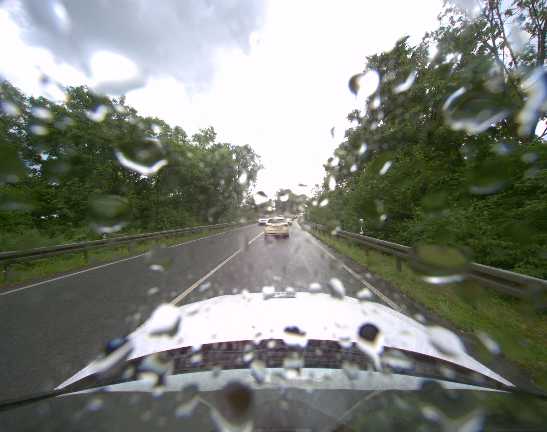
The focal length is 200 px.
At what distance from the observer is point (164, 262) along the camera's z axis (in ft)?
22.8

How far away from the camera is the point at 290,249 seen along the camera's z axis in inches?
360

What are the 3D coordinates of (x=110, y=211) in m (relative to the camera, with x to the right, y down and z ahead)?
(-9.28, -0.19, 11.39)

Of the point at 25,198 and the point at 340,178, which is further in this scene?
the point at 340,178

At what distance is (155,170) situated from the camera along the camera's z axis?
17244 mm

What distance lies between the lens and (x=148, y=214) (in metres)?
15.2

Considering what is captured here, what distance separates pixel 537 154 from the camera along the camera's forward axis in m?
4.66

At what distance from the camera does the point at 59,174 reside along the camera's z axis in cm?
1265

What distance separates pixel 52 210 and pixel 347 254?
583 inches

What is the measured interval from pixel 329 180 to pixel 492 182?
45.1ft

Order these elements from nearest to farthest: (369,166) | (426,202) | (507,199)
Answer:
(507,199) → (426,202) → (369,166)

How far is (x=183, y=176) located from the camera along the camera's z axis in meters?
22.2

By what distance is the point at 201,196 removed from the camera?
87.4 ft

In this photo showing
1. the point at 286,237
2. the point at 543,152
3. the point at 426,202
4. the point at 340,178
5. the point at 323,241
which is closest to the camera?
the point at 543,152

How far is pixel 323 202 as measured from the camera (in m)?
27.6

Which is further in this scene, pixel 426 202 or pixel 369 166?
pixel 369 166

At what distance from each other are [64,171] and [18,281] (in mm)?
9478

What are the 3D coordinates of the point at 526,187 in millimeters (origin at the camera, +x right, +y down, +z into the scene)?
(6200, -660, 5089)

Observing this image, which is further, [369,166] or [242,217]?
[242,217]

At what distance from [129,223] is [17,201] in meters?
4.37

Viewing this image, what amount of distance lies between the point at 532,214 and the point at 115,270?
999cm

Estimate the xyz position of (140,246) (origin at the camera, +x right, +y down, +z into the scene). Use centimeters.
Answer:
(-726, 168, 1089)

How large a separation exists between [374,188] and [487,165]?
11.5 ft
